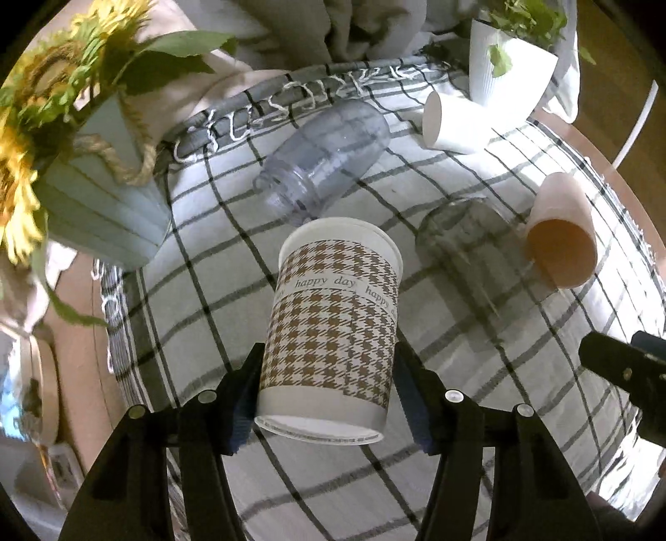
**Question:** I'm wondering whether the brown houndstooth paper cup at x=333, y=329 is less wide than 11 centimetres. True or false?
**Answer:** True.

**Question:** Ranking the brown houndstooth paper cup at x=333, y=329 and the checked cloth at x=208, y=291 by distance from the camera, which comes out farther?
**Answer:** The checked cloth.

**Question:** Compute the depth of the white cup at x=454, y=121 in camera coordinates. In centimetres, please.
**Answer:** About 20 centimetres.

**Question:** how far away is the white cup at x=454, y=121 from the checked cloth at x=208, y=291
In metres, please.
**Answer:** About 0.28 metres.

